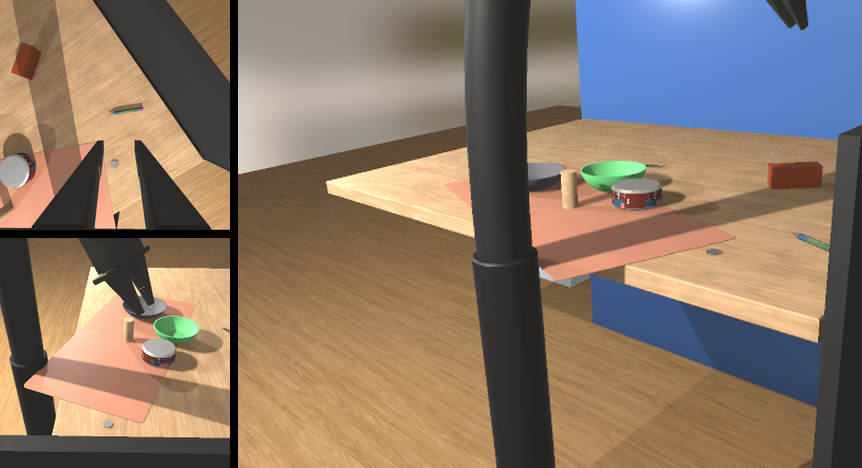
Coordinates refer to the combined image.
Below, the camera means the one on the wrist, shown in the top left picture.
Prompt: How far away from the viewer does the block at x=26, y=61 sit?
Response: 39.5 centimetres

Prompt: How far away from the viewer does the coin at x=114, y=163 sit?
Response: 38.5 centimetres

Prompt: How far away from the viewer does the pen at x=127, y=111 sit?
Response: 38.4 centimetres

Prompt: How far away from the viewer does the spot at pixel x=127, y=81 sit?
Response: 39.8 centimetres

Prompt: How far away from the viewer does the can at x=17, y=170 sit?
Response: 38.0 centimetres

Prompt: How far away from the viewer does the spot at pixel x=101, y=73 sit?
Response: 40.8 centimetres

